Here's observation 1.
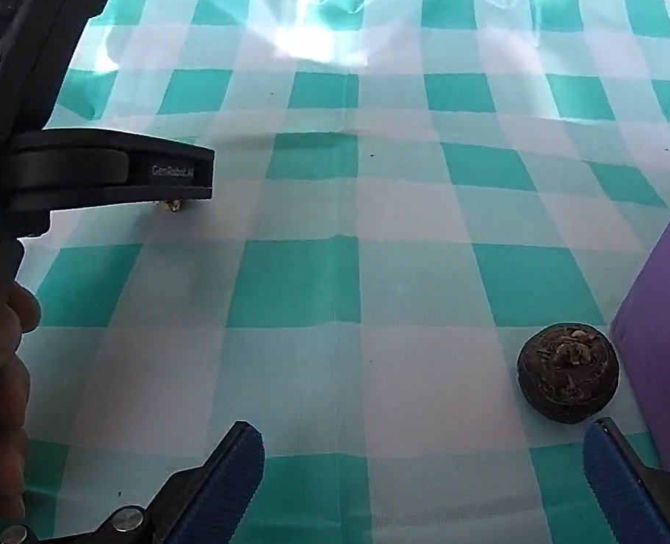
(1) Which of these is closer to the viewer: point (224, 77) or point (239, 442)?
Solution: point (239, 442)
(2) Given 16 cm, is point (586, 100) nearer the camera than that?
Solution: no
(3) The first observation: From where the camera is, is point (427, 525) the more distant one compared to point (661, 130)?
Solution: no
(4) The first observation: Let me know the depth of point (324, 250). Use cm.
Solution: 21.7 cm
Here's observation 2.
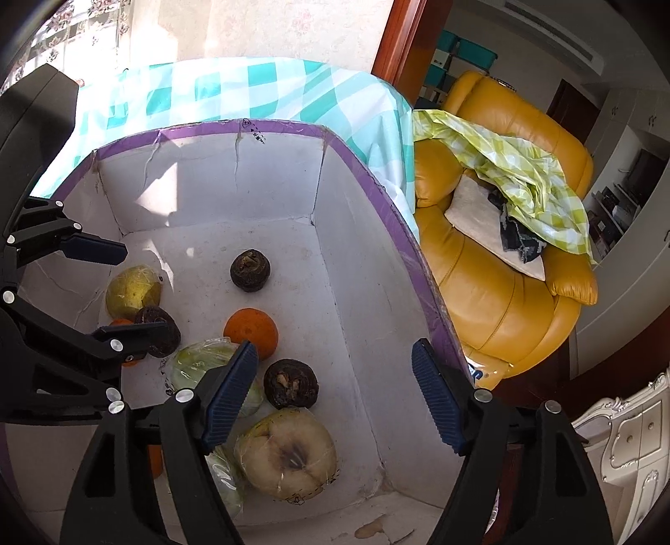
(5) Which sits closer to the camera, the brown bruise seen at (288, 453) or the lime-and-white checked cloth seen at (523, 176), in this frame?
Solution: the brown bruise
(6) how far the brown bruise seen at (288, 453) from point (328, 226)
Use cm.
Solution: 19.6 cm
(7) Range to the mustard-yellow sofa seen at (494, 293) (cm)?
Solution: 65.6 cm
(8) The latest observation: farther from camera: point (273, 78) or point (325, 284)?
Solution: point (273, 78)
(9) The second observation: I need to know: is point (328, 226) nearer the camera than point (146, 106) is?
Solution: yes
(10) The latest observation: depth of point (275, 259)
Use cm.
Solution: 25.3 cm
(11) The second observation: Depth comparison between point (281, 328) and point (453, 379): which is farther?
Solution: point (281, 328)
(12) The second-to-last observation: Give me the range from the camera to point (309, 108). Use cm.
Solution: 34.7 cm
